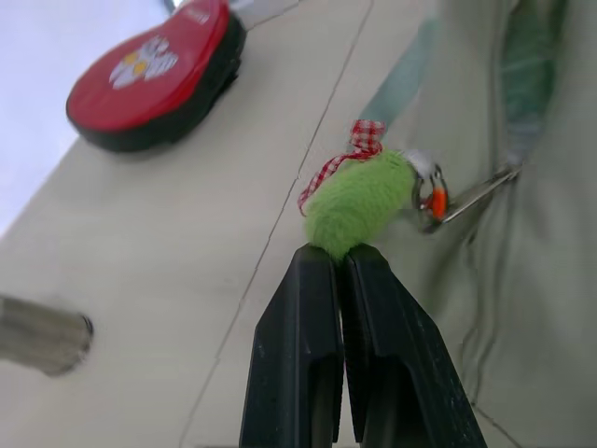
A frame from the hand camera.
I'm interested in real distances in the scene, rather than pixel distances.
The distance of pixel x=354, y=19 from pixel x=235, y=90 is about 0.177 m.
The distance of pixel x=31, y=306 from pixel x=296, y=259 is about 0.330 m.
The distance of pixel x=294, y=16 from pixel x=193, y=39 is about 0.167 m.
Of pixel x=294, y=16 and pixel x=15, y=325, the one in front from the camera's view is pixel x=15, y=325.
